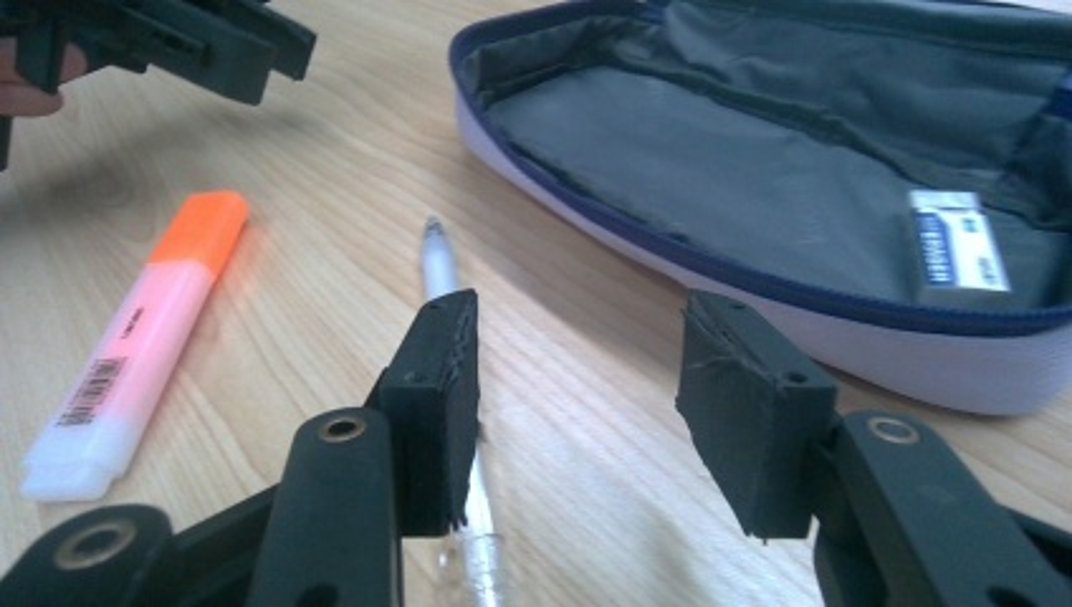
- What does the pen at column 84, row 448 measure lengthwise?
- 12.0 centimetres
- Estimate, in the real 3D scene, the distance from the pencil case at column 731, row 132 to the pen at column 84, row 448.
- 24.0 centimetres
- So how far away from us is the pen at column 84, row 448 in this picture?
- 15.0 centimetres
